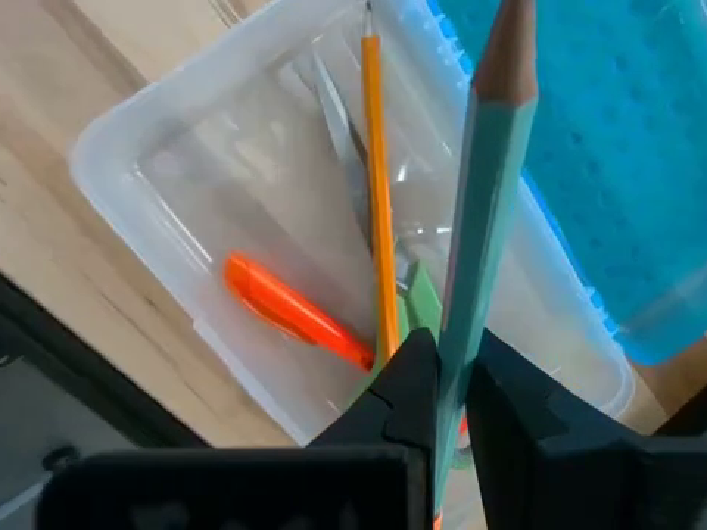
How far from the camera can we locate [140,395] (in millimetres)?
223

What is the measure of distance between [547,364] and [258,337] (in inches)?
5.74

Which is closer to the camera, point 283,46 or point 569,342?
point 283,46

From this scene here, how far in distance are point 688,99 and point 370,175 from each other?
0.162m

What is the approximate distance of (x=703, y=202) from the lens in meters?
0.229

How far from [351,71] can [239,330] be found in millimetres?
121

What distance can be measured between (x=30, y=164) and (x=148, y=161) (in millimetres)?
43

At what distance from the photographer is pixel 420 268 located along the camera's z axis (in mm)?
217

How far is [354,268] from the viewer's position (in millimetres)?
218

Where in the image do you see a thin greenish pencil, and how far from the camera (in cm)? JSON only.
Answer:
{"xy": [482, 192], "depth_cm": 6.3}

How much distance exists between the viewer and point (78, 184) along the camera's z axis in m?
0.200

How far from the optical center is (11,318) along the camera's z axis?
8.23 inches

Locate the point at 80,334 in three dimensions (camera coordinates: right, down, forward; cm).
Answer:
(-11.4, 3.0, 21.4)

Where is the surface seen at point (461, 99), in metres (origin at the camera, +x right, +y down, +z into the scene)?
(0.048, -0.073, 0.206)

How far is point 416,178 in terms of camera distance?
21.2cm

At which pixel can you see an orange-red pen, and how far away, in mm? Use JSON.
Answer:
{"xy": [293, 312], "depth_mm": 212}

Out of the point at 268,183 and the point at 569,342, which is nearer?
the point at 268,183

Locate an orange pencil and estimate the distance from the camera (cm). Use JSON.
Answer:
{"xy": [376, 192], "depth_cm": 20.0}

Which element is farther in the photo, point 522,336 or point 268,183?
point 522,336

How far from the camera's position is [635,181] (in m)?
0.223
